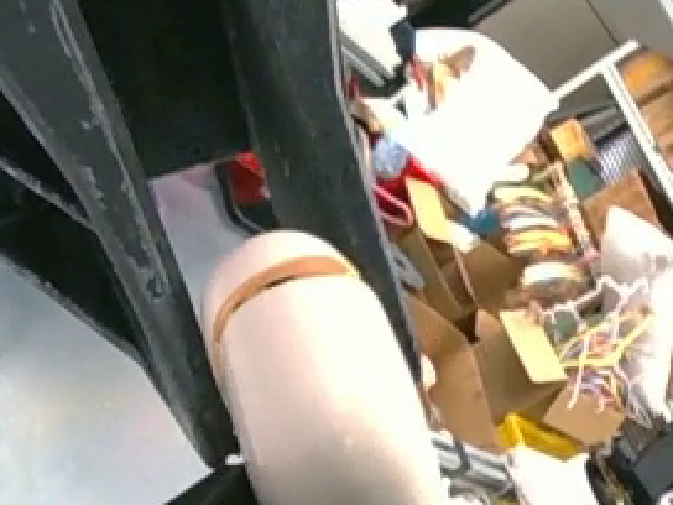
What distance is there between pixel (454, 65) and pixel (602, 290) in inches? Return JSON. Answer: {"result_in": 41.8}
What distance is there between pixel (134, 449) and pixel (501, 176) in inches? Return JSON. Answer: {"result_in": 128.2}
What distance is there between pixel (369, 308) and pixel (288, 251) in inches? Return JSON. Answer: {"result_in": 0.5}
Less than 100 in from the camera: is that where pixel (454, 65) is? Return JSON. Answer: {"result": false}
